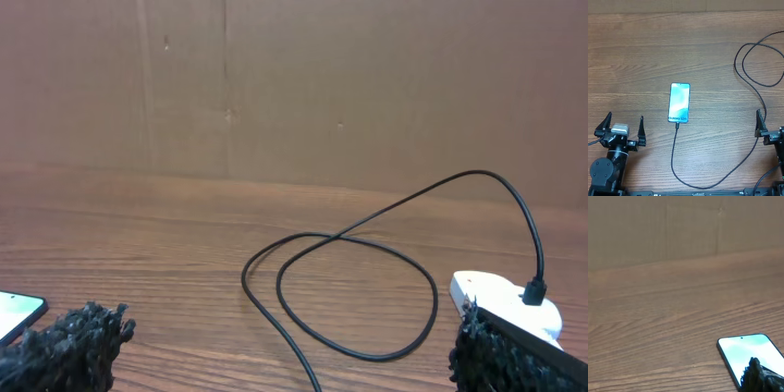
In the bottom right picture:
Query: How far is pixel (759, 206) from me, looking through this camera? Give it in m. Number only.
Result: 0.650
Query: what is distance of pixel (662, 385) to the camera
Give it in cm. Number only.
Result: 28.2
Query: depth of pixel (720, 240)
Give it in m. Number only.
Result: 0.662
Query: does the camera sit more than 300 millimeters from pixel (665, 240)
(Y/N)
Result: Y
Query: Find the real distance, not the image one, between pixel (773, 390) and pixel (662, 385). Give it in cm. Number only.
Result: 22.1
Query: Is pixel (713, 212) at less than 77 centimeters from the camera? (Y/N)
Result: Y
